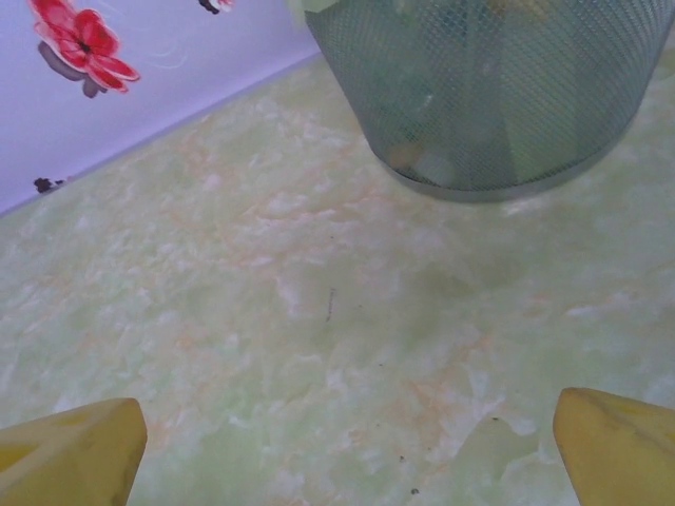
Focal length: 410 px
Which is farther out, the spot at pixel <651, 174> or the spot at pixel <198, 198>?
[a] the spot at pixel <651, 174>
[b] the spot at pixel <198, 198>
[b] the spot at pixel <198, 198>
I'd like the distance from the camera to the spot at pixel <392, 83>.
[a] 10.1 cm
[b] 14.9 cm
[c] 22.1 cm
[c] 22.1 cm
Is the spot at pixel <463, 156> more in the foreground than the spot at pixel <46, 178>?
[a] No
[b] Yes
[b] Yes
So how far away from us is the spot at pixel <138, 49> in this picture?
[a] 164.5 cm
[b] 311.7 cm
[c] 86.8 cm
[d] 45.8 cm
[d] 45.8 cm
